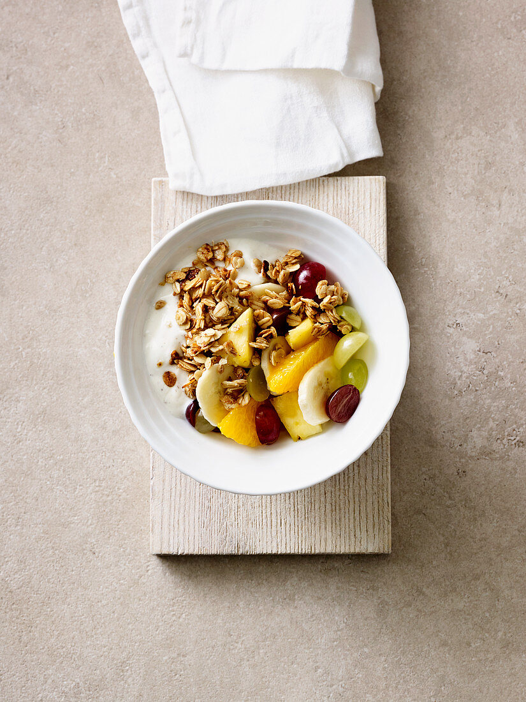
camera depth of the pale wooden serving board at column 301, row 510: 523 mm
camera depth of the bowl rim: 453 mm
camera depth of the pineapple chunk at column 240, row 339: 453 mm
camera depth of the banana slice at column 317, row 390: 447 mm
